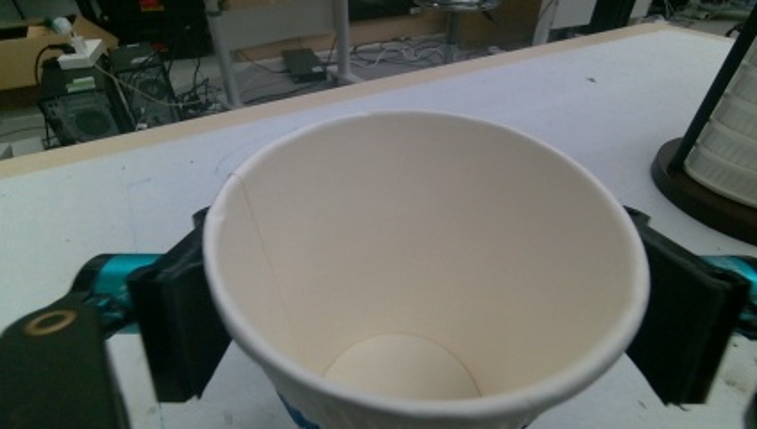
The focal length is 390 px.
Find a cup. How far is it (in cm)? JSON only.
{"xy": [420, 269], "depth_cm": 11.8}
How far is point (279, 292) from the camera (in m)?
0.094
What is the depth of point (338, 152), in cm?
9.7
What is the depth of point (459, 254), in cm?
10.9
